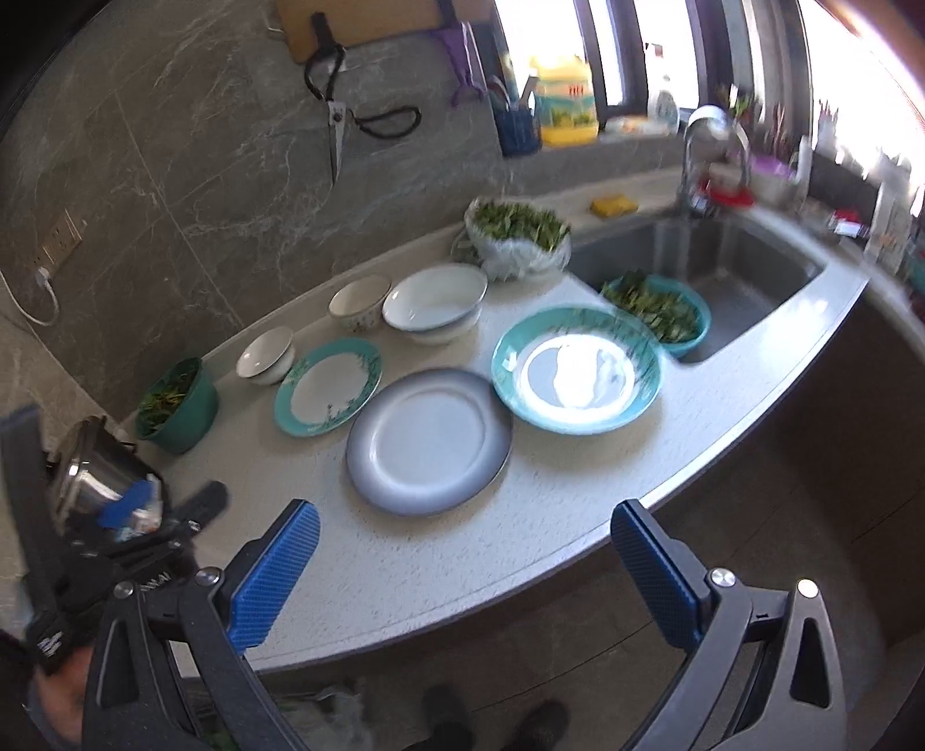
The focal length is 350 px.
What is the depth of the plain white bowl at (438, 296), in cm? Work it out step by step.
True size ≈ 16.8 cm
Edge pixels: (383, 313), (487, 281)
Size in pixels = √((487 − 383)² + (313 − 281)²) = 109 px
Depth = focal length × true size / size in pixels = 350 × 16.8 / 109 = 53.9 cm
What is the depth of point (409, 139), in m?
0.49
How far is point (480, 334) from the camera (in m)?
0.50
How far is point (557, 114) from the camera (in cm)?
54.9
